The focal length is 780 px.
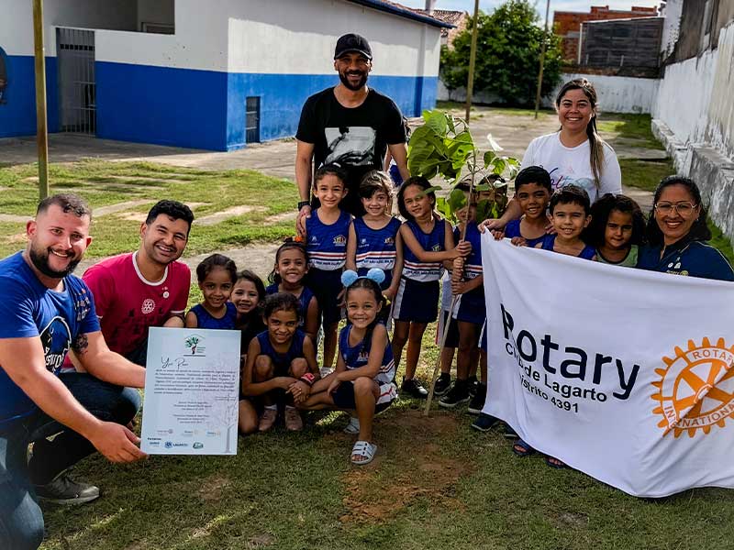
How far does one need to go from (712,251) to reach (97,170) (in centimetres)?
1009

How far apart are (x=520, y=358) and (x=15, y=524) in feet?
7.89

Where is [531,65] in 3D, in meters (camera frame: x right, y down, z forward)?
(7.37, -9.38, 35.03)

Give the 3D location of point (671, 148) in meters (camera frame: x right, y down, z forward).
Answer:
(7.05, -2.95, 18.16)

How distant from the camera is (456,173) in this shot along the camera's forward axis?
4.29m

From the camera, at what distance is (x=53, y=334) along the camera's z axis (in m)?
3.18

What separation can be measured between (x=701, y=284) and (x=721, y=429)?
66 cm

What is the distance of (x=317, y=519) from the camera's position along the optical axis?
10.6 ft

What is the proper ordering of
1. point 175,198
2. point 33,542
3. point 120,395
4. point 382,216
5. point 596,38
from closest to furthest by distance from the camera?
point 33,542
point 120,395
point 382,216
point 175,198
point 596,38

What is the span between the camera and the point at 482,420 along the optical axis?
4.21 metres

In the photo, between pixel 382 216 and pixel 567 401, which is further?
pixel 382 216

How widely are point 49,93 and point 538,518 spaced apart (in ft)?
49.2

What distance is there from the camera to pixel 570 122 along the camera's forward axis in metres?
4.23

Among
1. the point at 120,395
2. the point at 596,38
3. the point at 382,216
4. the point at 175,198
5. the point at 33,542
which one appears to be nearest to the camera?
the point at 33,542

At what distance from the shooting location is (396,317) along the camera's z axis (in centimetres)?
451

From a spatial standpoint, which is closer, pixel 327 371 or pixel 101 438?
pixel 101 438

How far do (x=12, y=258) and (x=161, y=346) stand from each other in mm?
712

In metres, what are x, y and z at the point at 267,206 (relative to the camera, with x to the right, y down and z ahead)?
(-1.23, -0.84, 9.67)

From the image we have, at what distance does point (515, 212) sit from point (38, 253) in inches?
96.3

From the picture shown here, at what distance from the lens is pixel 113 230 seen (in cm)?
796

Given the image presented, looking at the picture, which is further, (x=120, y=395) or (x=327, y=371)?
(x=327, y=371)

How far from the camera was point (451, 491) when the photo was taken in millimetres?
3527

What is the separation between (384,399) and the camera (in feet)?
13.1
